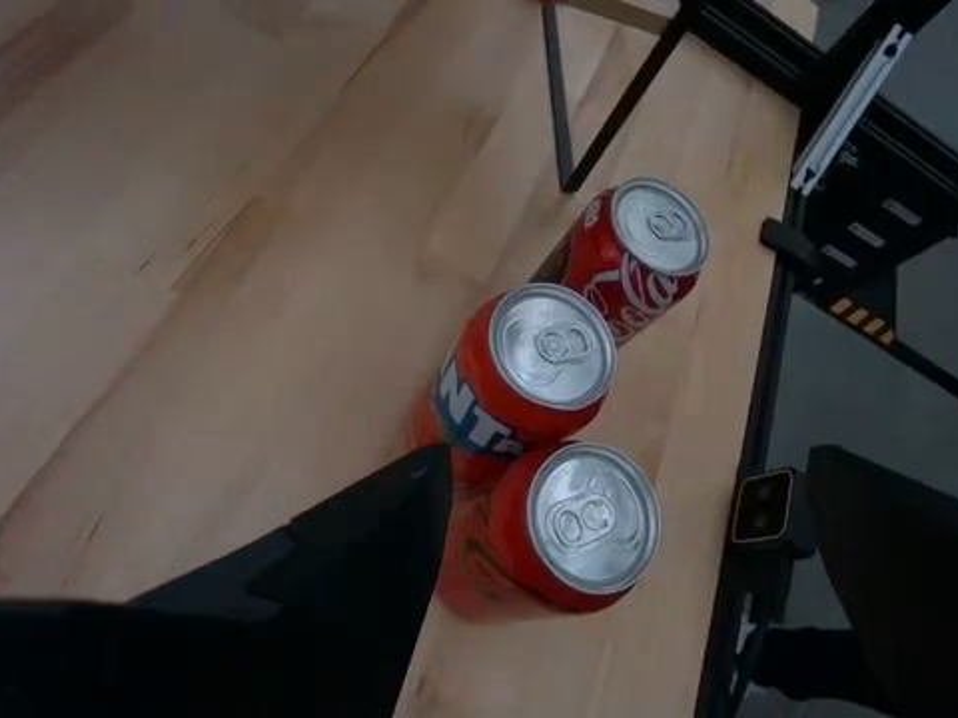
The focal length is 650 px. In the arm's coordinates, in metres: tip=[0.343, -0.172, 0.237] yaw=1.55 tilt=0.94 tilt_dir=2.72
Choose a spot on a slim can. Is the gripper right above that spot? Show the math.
Slim can: at (515, 395)
Spot straight below the gripper: (357, 622)
Offset right in the picture: about 0.024 m
Offset up in the picture: about 0.069 m
Picture right, in the arm's axes = (cos(yaw), sin(yaw)) = (cos(1.55), sin(1.55)) = (0.021, 1.000)
Picture up, in the arm's axes = (-sin(yaw), cos(yaw)) = (-1.000, 0.021)
Move = offset right * picture right + offset up * picture up = 0.024 * (0.021, 1.000) + 0.069 * (-1.000, 0.021) = (-0.068, 0.025) m
New position = tip + move = (0.343, -0.172) + (-0.068, 0.025) = (0.275, -0.147) m
Distance to move = sqrt((-0.068)^2 + 0.025^2) = 0.072 m
Lined up (within 0.02 m)? 0.072 >= 0.02, so no
